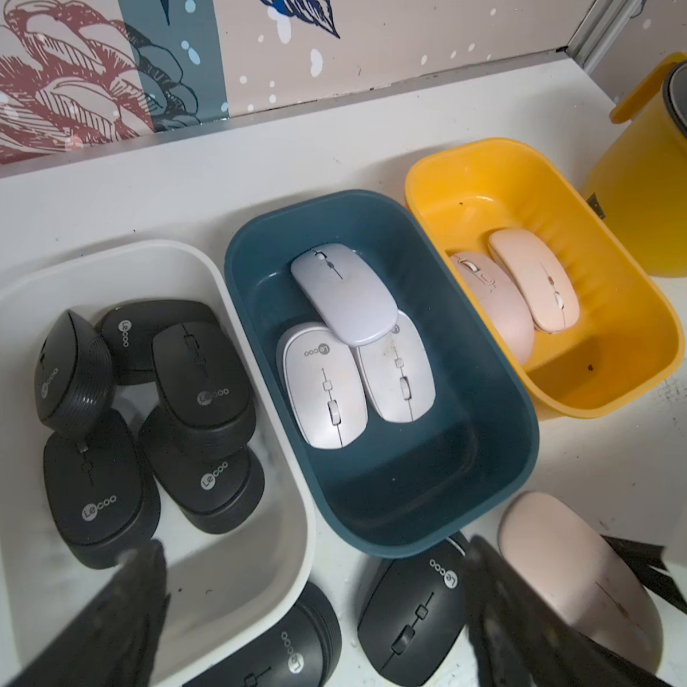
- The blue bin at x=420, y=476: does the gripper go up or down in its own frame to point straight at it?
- down
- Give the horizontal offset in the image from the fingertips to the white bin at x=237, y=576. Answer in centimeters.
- left 5.0 centimeters
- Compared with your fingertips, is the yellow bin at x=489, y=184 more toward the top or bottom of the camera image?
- top
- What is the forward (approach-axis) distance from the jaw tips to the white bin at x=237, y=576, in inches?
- 3.9 inches
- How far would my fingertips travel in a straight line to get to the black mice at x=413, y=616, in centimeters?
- 20.0 centimeters
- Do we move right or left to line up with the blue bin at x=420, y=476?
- right
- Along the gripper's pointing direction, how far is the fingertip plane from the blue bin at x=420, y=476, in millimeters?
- 161 millimeters
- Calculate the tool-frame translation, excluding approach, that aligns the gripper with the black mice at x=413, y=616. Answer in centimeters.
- right 6.4 centimeters, down 17.1 centimeters
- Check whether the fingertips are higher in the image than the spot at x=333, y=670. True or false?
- true
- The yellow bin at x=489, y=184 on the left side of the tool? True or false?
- false
